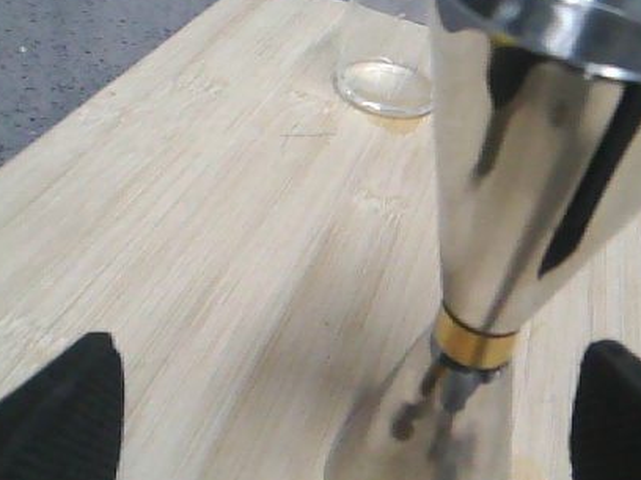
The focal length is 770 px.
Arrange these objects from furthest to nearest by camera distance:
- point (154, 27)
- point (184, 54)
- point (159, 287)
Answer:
point (154, 27), point (184, 54), point (159, 287)

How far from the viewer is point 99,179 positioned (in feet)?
0.79

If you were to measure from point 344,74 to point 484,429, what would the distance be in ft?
0.64

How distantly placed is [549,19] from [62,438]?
8.8cm

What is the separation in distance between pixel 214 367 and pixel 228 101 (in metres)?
0.12

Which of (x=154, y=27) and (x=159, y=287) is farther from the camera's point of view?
(x=154, y=27)

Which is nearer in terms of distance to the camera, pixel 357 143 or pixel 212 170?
pixel 212 170

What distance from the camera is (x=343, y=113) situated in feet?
0.96

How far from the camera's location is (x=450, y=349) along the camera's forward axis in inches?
5.46

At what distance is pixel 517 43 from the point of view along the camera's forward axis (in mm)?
85

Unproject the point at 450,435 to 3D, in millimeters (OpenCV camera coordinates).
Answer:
(24, 36, 148)

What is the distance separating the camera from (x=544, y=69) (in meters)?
0.09

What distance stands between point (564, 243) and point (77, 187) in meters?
0.17

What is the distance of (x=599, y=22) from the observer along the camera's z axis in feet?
0.38

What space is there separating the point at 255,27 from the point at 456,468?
23.5cm

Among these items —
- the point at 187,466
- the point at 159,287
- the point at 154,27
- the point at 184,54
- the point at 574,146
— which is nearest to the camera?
the point at 574,146

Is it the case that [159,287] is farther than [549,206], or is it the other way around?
[159,287]

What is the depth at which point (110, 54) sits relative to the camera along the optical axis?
0.33 metres

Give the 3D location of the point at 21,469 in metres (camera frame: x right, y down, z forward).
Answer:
(-0.031, 0.023, 0.085)

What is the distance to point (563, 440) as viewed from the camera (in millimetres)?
191

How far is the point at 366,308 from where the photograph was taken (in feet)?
0.70

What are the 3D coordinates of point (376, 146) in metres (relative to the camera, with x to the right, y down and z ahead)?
(0.020, -0.034, 0.277)
